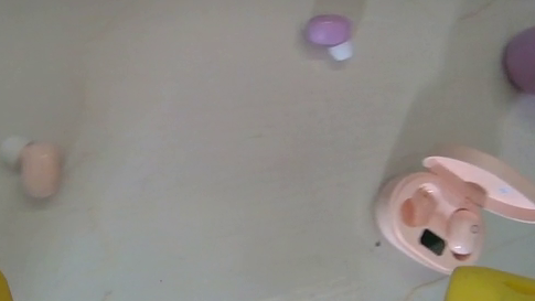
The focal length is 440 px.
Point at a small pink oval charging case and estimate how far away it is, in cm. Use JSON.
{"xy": [429, 212], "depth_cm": 20.9}
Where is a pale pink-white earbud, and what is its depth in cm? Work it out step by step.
Location: (39, 160)
Edges: (5, 162), (60, 174)
Size in the image = √((60 − 5)² + (174 − 162)²) = 56 px
Actual size ≈ 2.3 cm
Distance = focal length × actual size ÷ size in the image = 440 × 2.3 ÷ 56 = 18.1 cm
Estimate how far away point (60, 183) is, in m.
0.180
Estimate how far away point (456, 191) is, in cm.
21.4
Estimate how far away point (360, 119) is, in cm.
22.2
